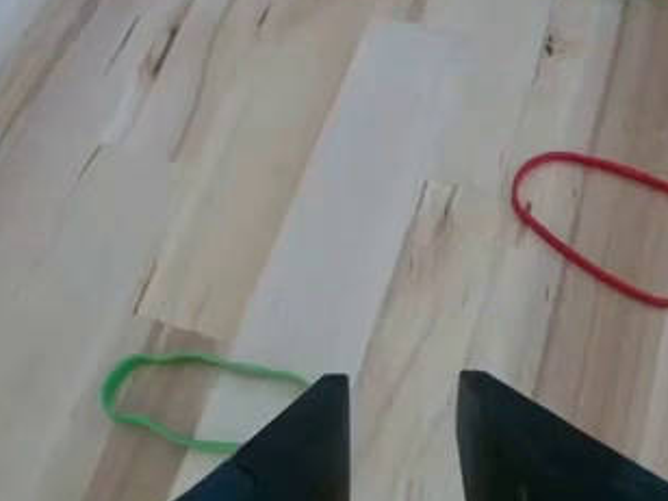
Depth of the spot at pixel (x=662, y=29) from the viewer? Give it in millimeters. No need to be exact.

270

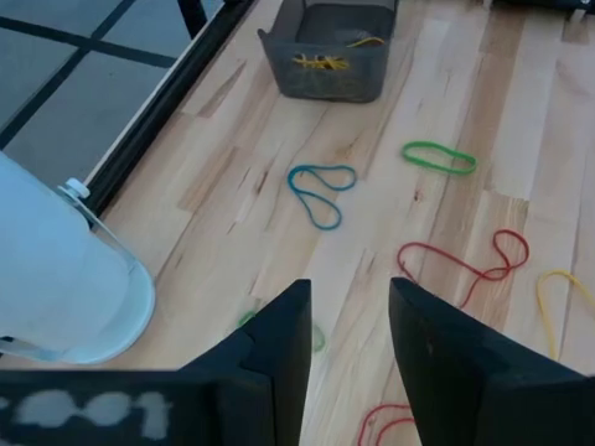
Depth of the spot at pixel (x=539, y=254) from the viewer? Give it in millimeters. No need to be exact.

347

